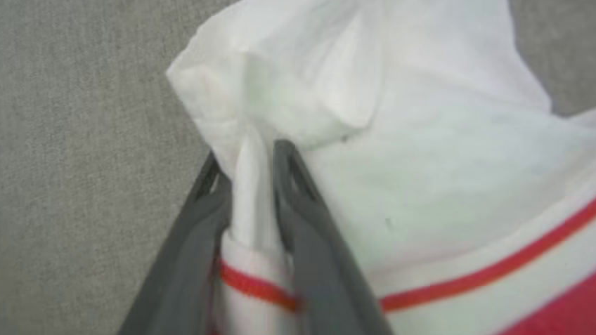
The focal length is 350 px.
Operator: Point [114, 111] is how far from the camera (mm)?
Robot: 120 mm.
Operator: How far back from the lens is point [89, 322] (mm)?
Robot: 119 mm.
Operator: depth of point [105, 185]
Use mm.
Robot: 120 mm.
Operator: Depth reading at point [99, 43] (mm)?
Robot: 121 mm.
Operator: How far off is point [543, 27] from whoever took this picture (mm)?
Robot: 114 mm.
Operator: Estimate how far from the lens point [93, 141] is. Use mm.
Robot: 121 mm.
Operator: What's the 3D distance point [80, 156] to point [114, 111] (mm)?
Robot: 22 mm.
